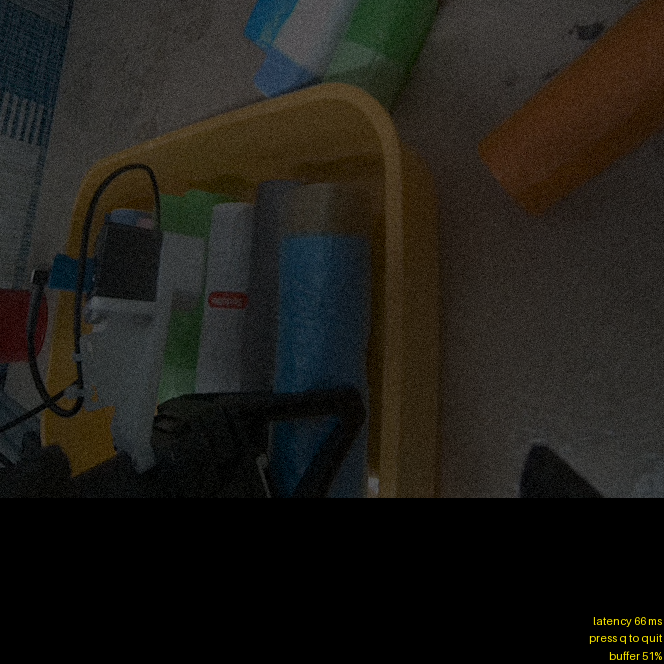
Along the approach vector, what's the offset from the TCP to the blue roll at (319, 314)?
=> About 0.126m
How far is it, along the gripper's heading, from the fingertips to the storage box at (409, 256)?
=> About 0.113m
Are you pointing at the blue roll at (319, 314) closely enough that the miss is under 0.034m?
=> No
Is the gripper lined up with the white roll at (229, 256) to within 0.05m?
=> No
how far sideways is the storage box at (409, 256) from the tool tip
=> Right by 0.050m
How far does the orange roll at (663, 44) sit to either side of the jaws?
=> Right by 0.133m
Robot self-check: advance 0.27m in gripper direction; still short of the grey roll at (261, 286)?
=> No
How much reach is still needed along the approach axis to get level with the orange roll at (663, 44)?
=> About 0.114m
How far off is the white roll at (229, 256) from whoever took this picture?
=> About 0.301m
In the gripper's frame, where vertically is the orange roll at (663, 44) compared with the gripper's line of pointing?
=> Up by 0.064m
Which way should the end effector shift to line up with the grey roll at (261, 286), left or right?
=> Left
